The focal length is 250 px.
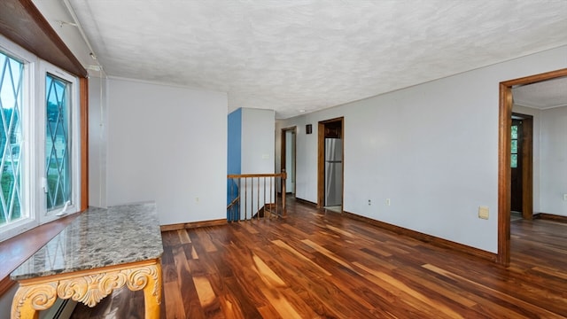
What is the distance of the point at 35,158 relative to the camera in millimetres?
1784

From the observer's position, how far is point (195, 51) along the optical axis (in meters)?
2.60

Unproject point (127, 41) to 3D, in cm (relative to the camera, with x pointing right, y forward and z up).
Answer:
(-146, 237, 110)

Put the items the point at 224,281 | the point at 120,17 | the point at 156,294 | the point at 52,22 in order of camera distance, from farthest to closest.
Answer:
1. the point at 224,281
2. the point at 120,17
3. the point at 52,22
4. the point at 156,294

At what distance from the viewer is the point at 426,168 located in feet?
11.8

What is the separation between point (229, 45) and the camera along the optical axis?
2.44 meters

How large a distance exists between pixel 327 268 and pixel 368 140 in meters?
2.66

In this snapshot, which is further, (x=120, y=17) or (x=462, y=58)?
(x=462, y=58)

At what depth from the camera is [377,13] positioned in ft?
6.16

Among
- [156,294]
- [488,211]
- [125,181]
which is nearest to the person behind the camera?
[156,294]

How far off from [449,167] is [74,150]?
13.8 ft

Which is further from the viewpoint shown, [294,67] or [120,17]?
[294,67]

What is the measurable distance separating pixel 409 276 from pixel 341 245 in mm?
975

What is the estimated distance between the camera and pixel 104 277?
47.3 inches

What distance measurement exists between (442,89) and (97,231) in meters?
4.01

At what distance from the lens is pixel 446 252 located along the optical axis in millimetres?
3148

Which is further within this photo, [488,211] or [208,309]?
[488,211]

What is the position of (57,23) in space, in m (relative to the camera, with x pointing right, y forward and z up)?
(-1.49, 1.67, 0.89)

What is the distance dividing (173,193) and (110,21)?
2.51m

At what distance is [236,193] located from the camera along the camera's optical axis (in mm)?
6020

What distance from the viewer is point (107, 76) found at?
3.46 meters

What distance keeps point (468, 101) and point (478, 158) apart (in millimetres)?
705

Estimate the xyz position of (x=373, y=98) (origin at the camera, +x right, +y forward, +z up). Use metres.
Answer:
(1.57, 4.45, 1.06)
